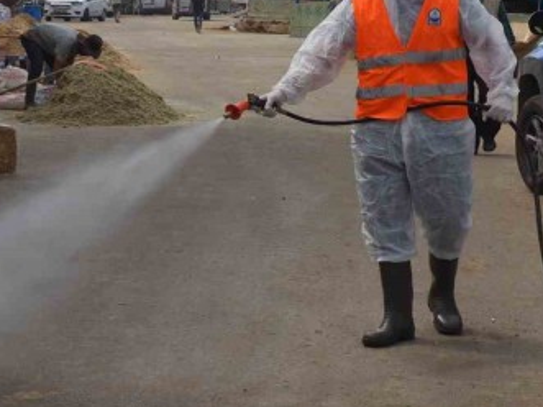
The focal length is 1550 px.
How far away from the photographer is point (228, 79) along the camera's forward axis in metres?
28.2

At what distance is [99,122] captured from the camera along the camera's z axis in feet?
61.5

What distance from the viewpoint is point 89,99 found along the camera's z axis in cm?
1908

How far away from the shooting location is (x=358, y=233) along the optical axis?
35.2 feet

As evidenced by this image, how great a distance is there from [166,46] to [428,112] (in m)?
35.3

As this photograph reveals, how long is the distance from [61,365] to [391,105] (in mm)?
1906

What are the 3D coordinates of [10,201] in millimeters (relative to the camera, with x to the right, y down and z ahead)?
(-2078, -19, 12299)

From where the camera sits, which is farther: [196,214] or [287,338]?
[196,214]

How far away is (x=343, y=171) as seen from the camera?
14.4 meters

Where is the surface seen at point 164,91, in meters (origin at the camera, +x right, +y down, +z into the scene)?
(-1.73, -1.82, 25.05)

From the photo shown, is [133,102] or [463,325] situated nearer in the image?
[463,325]

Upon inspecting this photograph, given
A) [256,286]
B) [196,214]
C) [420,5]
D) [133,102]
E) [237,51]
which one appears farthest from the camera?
[237,51]

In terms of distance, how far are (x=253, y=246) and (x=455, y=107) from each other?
10.3 feet

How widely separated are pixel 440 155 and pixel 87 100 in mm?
12383

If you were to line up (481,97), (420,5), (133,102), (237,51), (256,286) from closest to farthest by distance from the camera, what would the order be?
(420,5) < (256,286) < (481,97) < (133,102) < (237,51)

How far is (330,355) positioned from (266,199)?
17.5 ft

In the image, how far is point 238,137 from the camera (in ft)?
57.0

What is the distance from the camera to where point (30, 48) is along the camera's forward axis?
1966 centimetres

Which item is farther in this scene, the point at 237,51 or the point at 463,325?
the point at 237,51

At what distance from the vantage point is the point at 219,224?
11032mm

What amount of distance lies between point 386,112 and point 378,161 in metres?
0.24

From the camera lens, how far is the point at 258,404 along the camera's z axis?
6.19m

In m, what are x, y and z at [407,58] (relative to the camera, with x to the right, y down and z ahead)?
(0.62, -0.67, 7.13)
